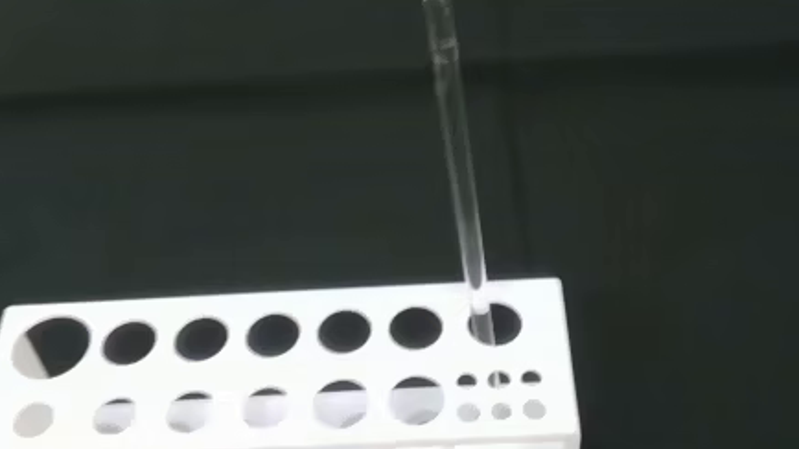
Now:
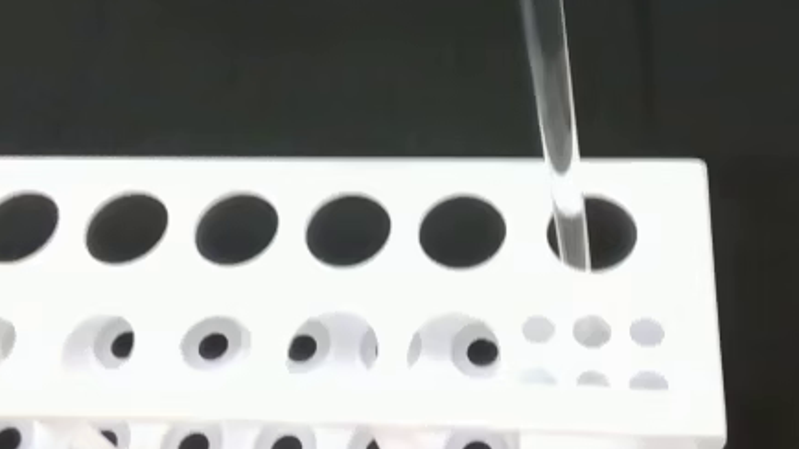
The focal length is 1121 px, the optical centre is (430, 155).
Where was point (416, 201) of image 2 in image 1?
[386, 312]
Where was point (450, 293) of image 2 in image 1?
[411, 364]
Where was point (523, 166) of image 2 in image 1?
[452, 286]
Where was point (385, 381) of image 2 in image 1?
[373, 416]
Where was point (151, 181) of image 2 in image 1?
[215, 309]
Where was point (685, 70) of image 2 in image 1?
[551, 239]
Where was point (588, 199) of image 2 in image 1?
[492, 305]
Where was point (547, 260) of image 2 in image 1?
[468, 340]
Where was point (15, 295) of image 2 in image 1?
[132, 384]
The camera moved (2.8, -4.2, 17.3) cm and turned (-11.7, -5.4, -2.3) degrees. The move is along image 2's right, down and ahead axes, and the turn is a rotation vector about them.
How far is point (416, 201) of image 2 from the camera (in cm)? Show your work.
Match in image 1: (386, 312)
Lens distortion: small
Without the rotation = (386, 312) rotated by (11.7, 5.4, 2.3) degrees = (490, 82)
Shift in y = 82 - 201 = -119 px
Pixels from centre = 82 - 155 = -73 px
Depth = (focal length × move down - pixels from centre × move ahead) / shift = (1121 × (-4.2) - (-73) × 17.3) / (-119) = (-4708.2 - (-1262.9)) / (-119) = -3445.3 / (-119) = 29.0 cm
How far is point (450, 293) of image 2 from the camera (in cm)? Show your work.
Match in image 1: (411, 364)
Lens distortion: small
Without the rotation = (411, 364) rotated by (11.7, 5.4, 2.3) degrees = (513, 134)
Shift in y = 134 - 293 = -159 px
Pixels from centre = 134 - 155 = -21 px
Depth = (focal length × move down - pixels from centre × move ahead) / shift = (1121 × (-4.2) - (-21) × 17.3) / (-159) = (-4708.2 - (-363.3)) / (-159) = -4344.9 / (-159) = 27.3 cm
